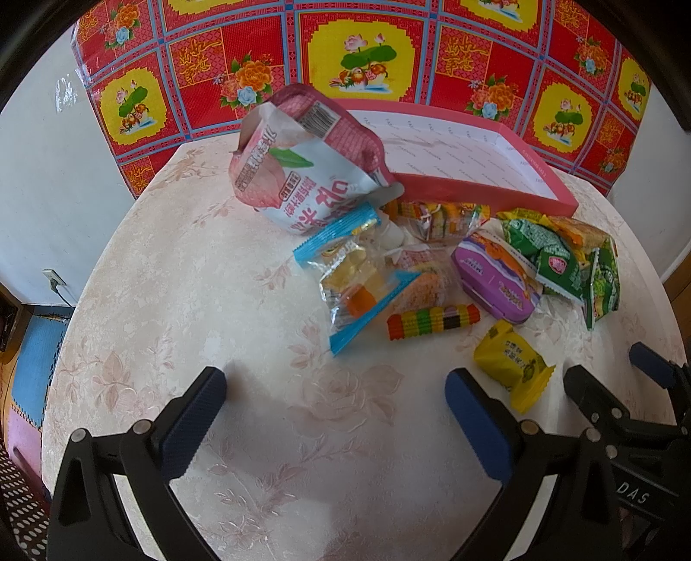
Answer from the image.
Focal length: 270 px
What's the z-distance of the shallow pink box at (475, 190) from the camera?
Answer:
approximately 6.0 inches
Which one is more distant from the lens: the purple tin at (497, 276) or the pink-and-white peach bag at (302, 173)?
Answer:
the purple tin
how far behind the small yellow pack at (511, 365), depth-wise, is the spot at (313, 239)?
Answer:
approximately 1.5 inches
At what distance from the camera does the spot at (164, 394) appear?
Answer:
approximately 4.1 inches
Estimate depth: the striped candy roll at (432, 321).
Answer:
approximately 4.6 inches
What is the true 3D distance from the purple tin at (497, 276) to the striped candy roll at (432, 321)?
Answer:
approximately 1.9 inches
